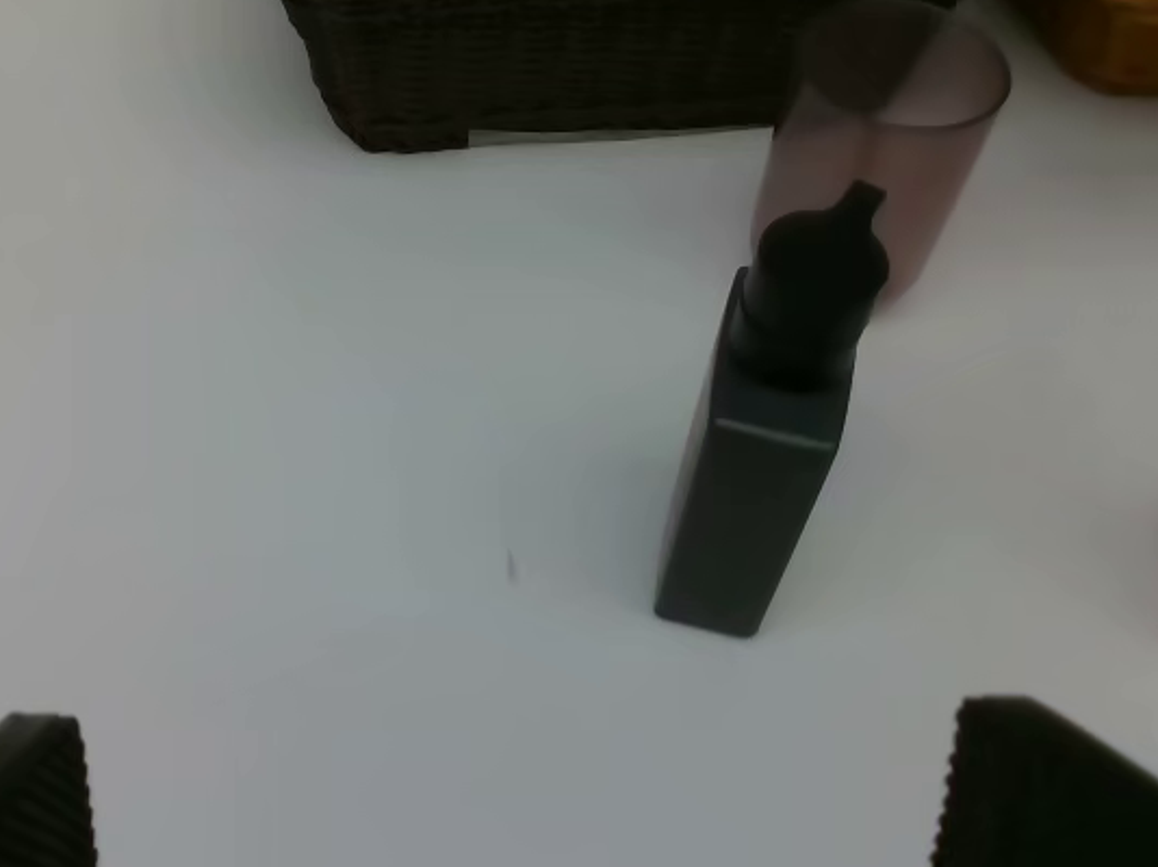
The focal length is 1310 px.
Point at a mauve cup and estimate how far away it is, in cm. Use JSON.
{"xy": [883, 137], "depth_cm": 42.2}
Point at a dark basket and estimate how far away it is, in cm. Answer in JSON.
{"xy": [642, 27], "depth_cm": 48.3}
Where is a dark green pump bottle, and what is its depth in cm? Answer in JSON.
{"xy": [766, 462], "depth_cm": 33.3}
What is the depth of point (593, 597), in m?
0.417
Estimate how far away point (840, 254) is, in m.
0.313
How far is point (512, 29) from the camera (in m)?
0.476
